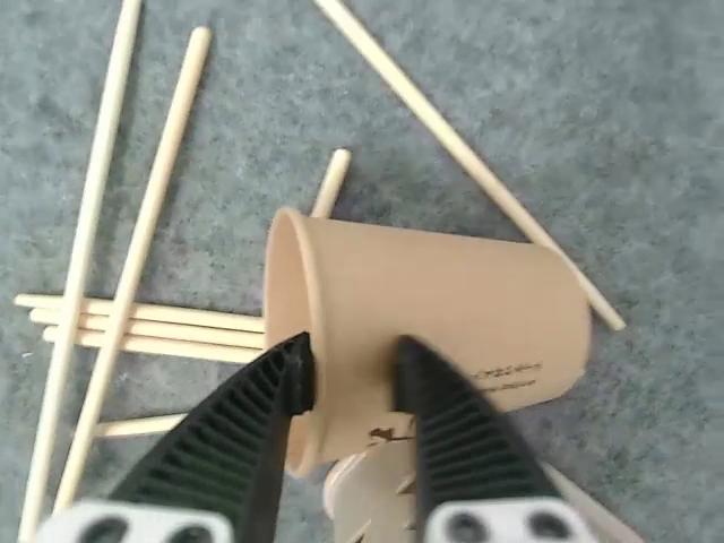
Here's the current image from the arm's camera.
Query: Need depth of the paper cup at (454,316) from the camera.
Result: The depth is 14.1 centimetres.
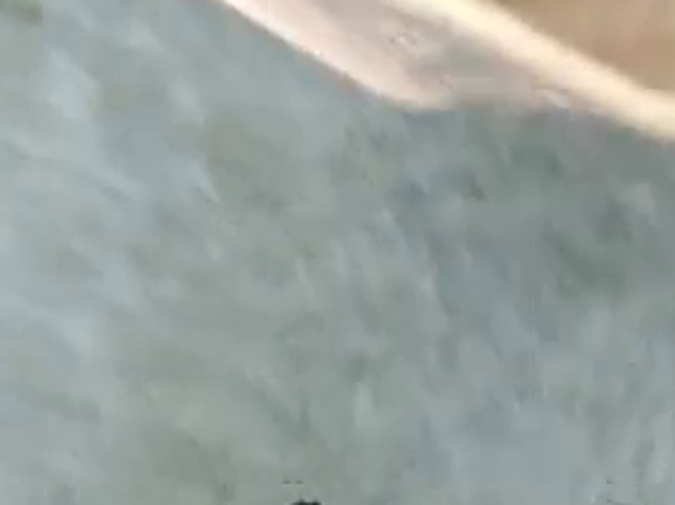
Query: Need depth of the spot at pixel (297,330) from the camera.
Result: The depth is 24.2 centimetres.
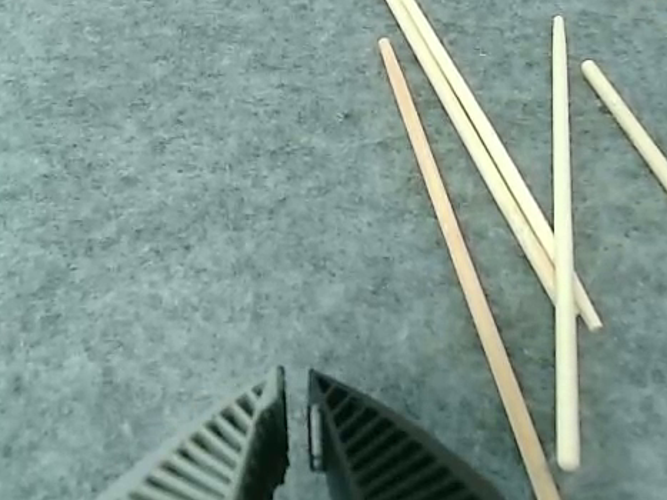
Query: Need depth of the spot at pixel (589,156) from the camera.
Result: The depth is 23.5 centimetres.
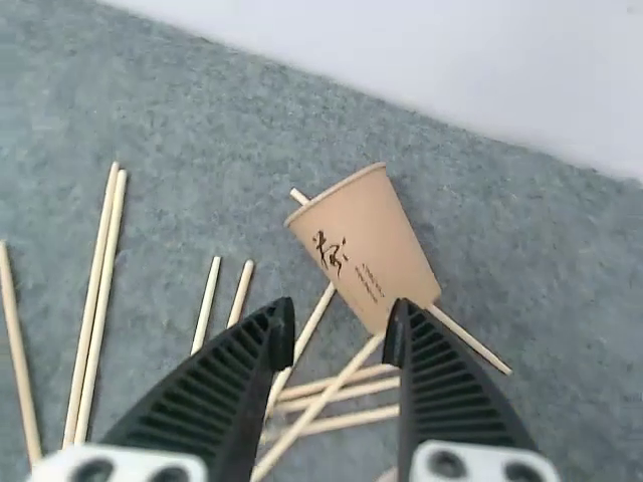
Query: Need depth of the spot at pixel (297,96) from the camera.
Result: The depth is 36.7 centimetres.
